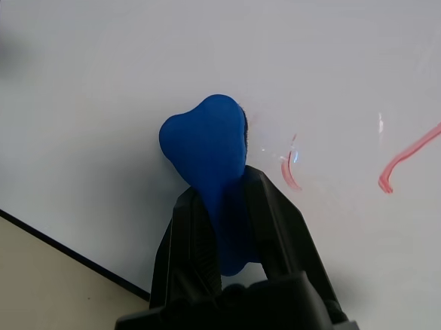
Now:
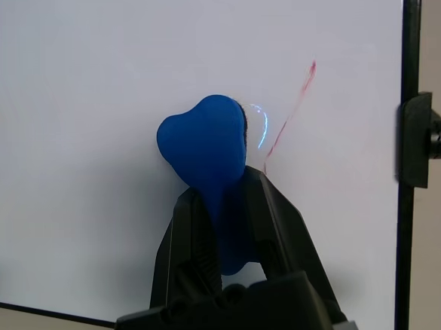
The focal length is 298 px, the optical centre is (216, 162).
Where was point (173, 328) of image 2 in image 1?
on the gripper
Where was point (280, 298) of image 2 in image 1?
on the gripper
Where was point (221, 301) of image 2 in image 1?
on the gripper
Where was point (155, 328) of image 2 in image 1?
on the gripper
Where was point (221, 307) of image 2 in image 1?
on the gripper
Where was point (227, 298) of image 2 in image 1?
on the gripper
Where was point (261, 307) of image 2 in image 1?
on the gripper
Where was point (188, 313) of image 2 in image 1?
on the gripper
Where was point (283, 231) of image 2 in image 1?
on the gripper
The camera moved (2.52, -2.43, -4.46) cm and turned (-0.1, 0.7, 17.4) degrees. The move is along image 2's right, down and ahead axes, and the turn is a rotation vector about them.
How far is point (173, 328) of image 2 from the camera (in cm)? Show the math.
In image 1: it moves with the camera, so can't triangulate
Depth ≈ 6.6 cm
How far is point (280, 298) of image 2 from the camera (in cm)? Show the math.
In image 1: it moves with the camera, so can't triangulate
Depth ≈ 6.3 cm
